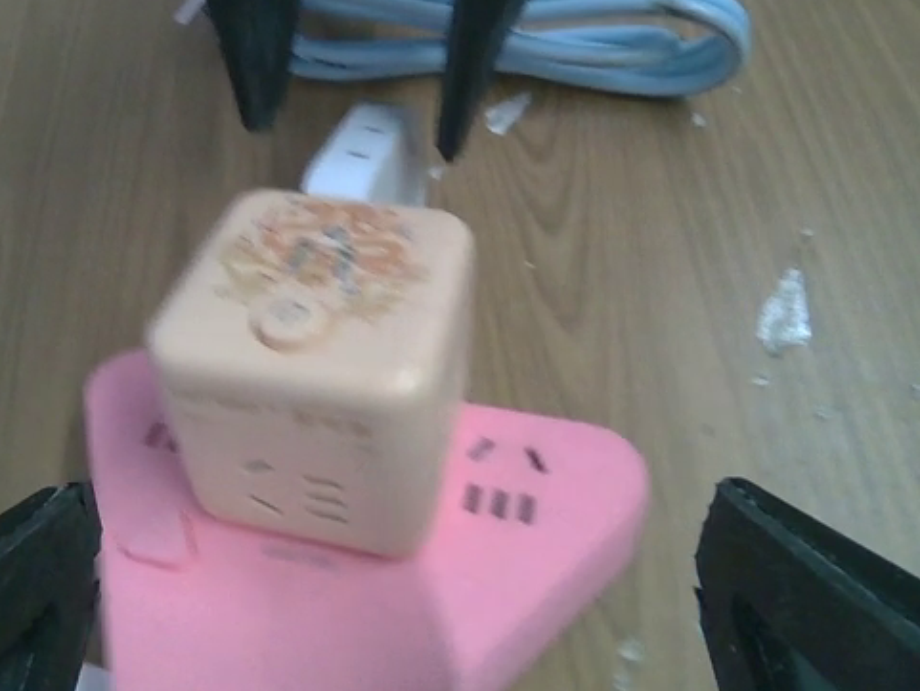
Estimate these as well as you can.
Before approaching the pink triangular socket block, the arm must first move 35 mm to the left and 67 mm down.
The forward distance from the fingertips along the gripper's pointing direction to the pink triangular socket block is 41 mm.
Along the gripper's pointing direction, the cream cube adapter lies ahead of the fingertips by 48 mm.
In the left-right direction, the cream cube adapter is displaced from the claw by 16 mm to the left.
